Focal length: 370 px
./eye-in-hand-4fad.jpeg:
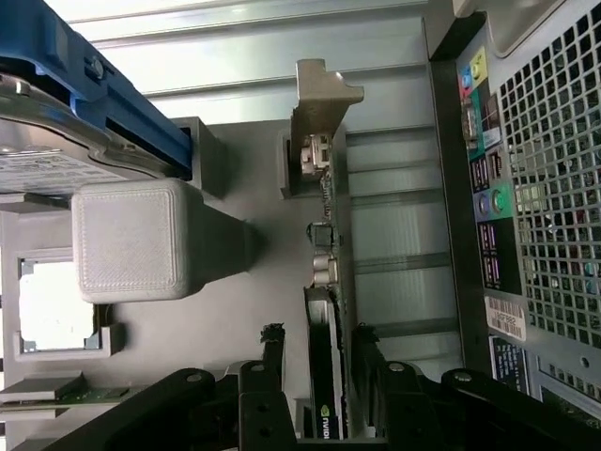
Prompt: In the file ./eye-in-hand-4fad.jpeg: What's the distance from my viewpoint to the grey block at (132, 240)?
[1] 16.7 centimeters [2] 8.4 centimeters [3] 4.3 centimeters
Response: [2] 8.4 centimeters

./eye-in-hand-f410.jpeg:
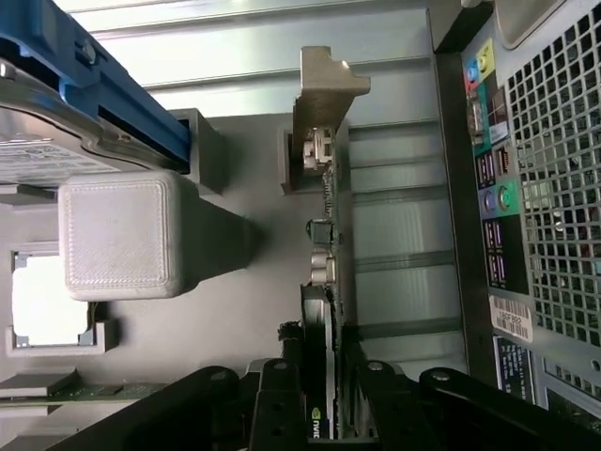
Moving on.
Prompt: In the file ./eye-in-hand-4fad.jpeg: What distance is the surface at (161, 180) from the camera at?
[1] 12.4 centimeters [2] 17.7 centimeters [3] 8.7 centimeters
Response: [3] 8.7 centimeters

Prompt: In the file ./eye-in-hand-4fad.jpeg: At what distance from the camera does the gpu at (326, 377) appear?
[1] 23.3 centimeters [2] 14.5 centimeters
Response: [2] 14.5 centimeters

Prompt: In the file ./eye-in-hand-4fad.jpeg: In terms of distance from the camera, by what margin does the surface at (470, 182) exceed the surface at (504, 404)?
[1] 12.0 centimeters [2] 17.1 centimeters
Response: [1] 12.0 centimeters

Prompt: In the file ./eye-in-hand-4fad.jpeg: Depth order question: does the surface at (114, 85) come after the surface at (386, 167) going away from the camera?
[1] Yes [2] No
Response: [2] No

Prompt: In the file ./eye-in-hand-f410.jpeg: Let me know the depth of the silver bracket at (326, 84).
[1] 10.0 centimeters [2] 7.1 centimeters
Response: [1] 10.0 centimeters

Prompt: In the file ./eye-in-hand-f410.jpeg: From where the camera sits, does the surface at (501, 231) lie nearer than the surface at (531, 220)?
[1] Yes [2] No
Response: [2] No

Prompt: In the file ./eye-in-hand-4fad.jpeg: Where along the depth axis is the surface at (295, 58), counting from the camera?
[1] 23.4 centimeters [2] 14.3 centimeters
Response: [1] 23.4 centimeters

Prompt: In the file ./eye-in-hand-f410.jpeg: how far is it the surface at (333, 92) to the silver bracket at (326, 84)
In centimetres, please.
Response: 0.4 centimeters

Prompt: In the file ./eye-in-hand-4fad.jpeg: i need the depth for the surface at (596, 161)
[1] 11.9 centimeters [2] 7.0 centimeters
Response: [1] 11.9 centimeters

